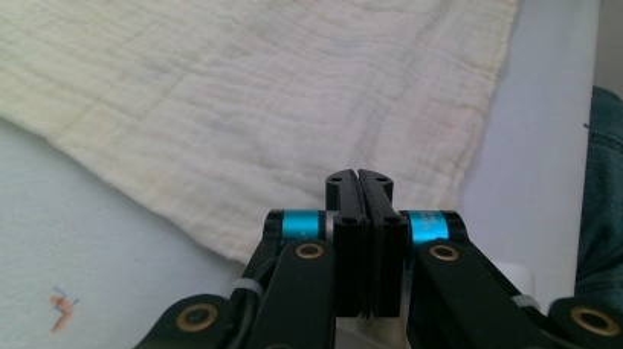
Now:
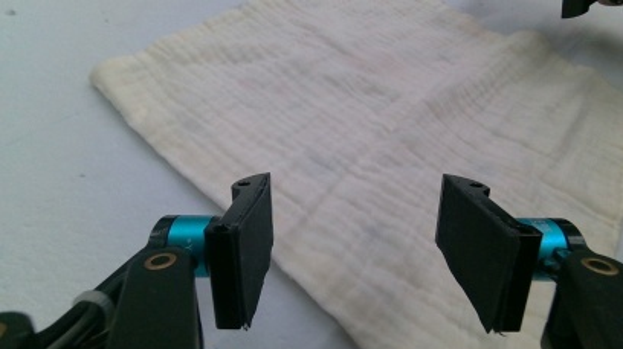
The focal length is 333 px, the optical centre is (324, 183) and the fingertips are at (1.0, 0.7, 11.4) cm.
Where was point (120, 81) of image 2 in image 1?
out of view
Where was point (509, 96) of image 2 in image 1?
out of view
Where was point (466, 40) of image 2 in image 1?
out of view
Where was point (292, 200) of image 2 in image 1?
[118, 110]
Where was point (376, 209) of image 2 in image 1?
[219, 101]
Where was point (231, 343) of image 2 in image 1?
[74, 277]
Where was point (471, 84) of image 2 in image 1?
out of view
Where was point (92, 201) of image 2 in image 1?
out of view
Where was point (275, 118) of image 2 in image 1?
[103, 29]
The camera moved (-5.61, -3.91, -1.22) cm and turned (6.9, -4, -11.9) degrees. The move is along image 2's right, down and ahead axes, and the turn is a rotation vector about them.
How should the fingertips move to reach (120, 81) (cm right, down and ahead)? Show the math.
In image 1: out of view, so can't triangulate
Estimated depth ≈ 19.7 cm
Right of the camera = (x - centre x) * depth / focal length = (120 - 324) * 19.7 / 333 = -12.1 cm
Down from the camera = (y - centre y) * depth / focal length = (81 - 183) * 19.7 / 333 = -6.0 cm
From the fingertips = (right, down, depth) - fingertips = (-12.1, -6.0, 19.7) - (1.0, 0.7, 11.4) = (-13.1, -6.7, 8.3) cm
Is that point where the fingertips would close? no
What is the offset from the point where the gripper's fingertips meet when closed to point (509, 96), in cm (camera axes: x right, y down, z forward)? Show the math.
In image 1: out of view, so can't triangulate
Estimated depth ≈ 24.4 cm
Right of the camera = (x - centre x) * depth / focal length = (509 - 324) * 24.4 / 333 = 13.6 cm
Down from the camera = (y - centre y) * depth / focal length = (96 - 183) * 24.4 / 333 = -6.4 cm
From the fingertips = (right, down, depth) - fingertips = (13.6, -6.4, 24.4) - (1.0, 0.7, 11.4) = (12.6, -7.1, 13.0) cm
Is that point where the fingertips would close? no
